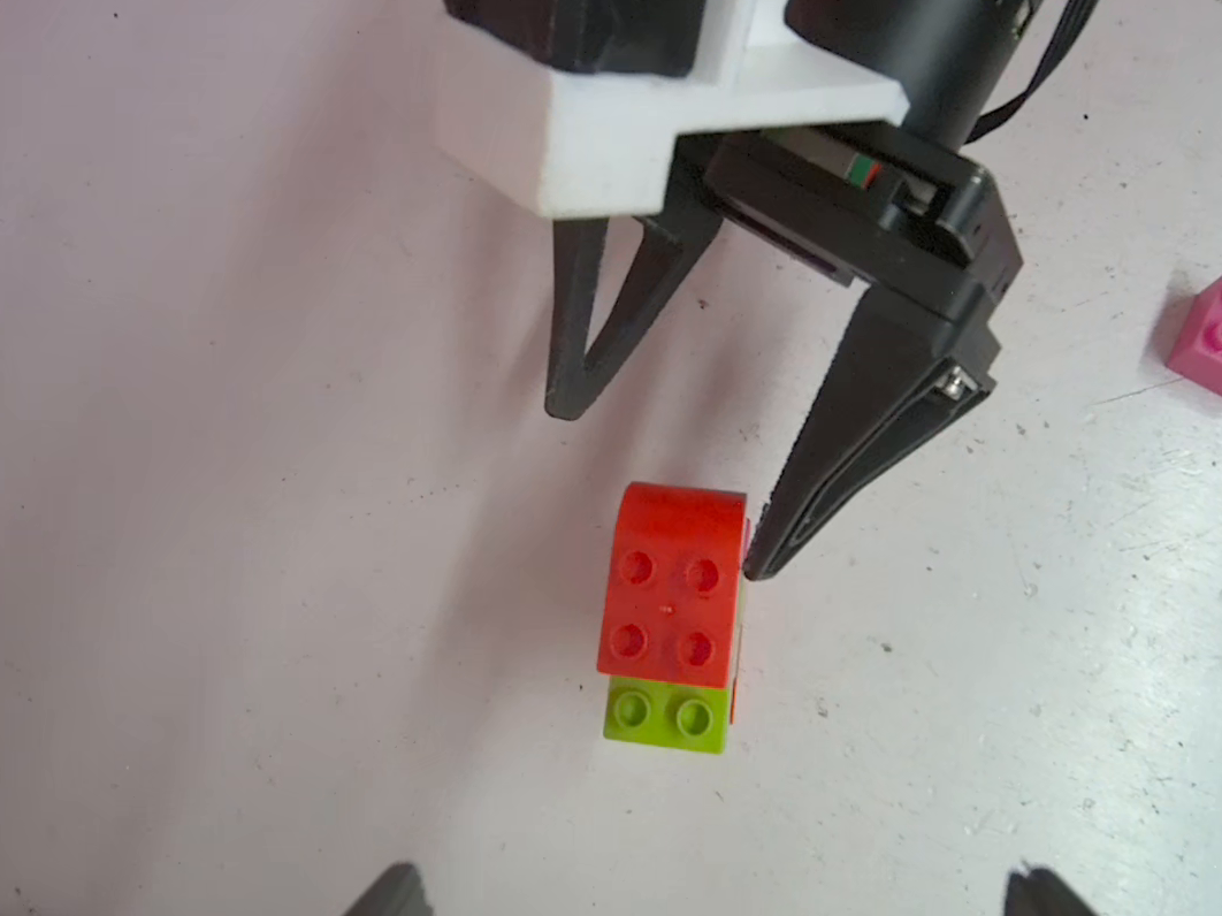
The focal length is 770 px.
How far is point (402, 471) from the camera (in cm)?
29.6
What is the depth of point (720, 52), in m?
0.126
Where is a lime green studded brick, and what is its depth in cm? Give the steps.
Pixel: (654, 711)
Endpoints: (606, 707), (727, 722)
Apparent size = sqrt((727 - 606)^2 + (722 - 707)^2) = 122 px
True size ≈ 3.1 cm
Depth = focal length * true size / apparent size = 770 * 3.1 / 122 = 19.6 cm
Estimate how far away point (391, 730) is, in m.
0.278
